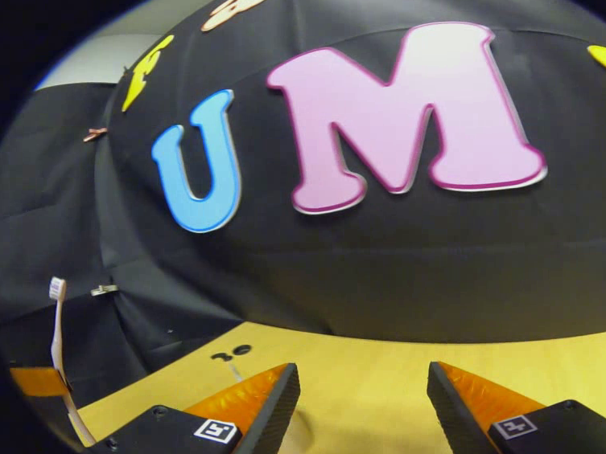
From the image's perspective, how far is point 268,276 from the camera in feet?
1.800

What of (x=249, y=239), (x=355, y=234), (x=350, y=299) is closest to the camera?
(x=355, y=234)

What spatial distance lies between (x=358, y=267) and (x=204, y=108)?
19.53 inches

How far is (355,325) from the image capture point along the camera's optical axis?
0.484m

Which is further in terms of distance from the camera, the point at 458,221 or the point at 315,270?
the point at 315,270

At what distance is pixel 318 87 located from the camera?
1.139 ft

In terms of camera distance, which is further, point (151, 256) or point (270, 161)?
point (151, 256)

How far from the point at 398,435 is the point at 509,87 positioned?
547 mm

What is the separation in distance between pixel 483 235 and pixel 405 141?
18.1 centimetres

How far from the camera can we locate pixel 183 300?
0.735 m

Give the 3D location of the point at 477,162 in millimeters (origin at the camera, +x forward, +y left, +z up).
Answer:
(264, -212, 101)

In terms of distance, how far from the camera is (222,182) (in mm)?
504

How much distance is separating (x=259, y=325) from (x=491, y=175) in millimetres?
692

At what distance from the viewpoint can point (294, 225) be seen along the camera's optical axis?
1.483 ft

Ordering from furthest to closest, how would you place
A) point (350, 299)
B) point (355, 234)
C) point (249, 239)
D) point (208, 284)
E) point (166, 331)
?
point (166, 331), point (208, 284), point (249, 239), point (350, 299), point (355, 234)

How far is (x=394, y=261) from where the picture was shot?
0.377 m

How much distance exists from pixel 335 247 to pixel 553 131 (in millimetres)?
393

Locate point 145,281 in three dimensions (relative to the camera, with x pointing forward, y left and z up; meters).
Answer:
(0.754, 0.555, -0.185)

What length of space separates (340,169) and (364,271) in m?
0.194

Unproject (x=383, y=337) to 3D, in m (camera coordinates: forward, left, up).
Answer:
(0.455, -0.154, -0.249)

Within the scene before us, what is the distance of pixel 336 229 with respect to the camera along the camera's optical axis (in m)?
0.410

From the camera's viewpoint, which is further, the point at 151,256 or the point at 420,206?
the point at 151,256

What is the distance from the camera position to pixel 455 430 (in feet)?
0.200
